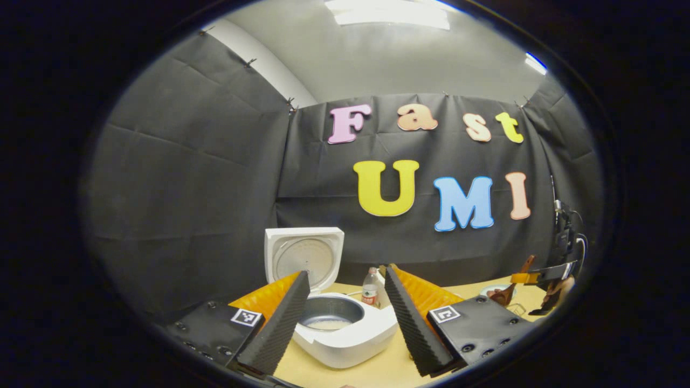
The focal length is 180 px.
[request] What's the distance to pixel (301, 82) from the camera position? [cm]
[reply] 232.1
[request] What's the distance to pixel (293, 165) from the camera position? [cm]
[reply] 114.0
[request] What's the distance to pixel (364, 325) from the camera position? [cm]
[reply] 27.1
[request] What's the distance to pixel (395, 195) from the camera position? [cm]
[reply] 89.3
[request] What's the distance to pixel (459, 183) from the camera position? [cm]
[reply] 78.3
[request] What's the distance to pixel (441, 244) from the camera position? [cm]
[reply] 76.8
